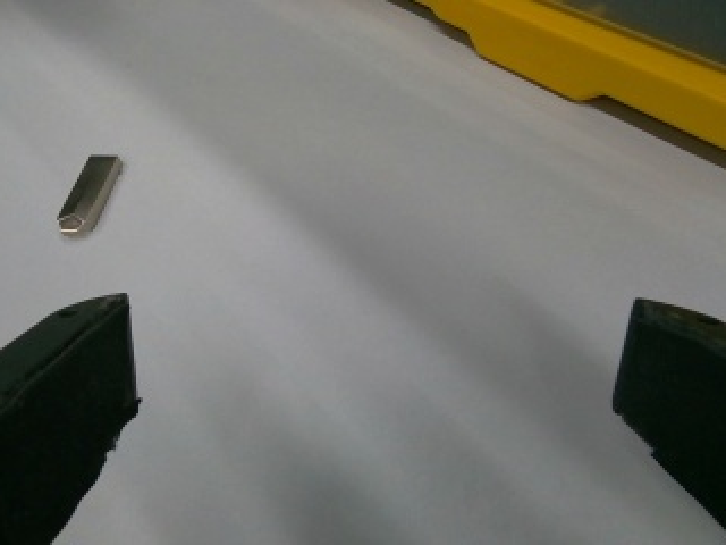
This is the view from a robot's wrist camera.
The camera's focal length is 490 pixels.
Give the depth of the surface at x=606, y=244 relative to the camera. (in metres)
0.166 m.
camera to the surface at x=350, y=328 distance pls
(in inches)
5.8 in.
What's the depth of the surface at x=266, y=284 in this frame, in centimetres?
15.6 cm.
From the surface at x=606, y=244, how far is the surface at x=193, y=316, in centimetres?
13.5 cm.
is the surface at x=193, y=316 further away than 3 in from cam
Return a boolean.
True
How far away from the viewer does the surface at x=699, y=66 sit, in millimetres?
181 mm.
